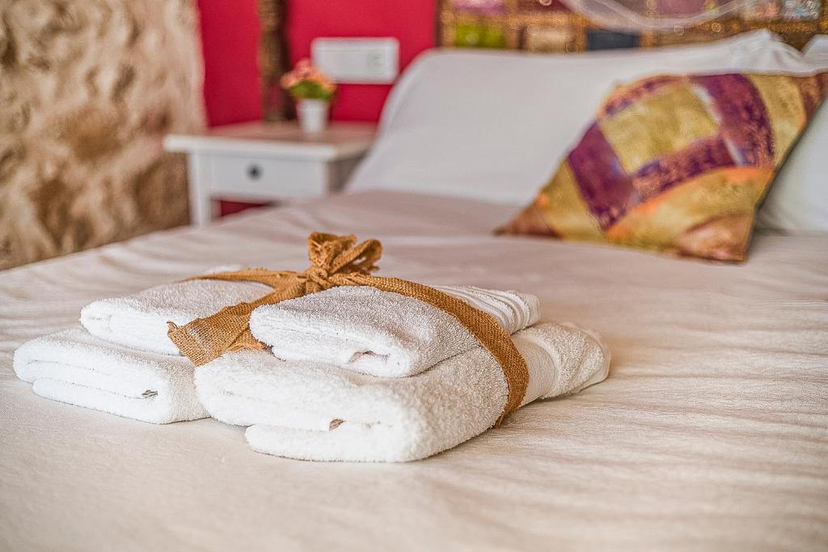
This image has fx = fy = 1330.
1. Any idea how far the white terry towel at pixel <387, 402> is from the white pillow at pixel <521, 113>, in feet? Answer in JSON.
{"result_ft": 3.5}
2. Could you tell me how long the stack of folded white towel at pixel <312, 367> is in the real world, in feet? Answer in JSON.
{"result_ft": 1.8}
3. Looking at this photo, what's the depth of the white bedside table at pixel <268, 162>, in feet? Answer in JSON.
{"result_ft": 7.9}
